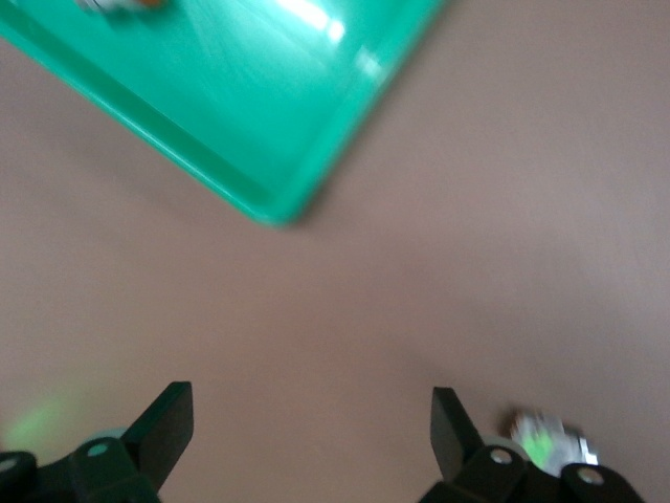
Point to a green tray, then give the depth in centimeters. x=241, y=94, 31.9 cm
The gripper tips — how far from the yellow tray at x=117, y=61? I don't see any yellow tray in this image.
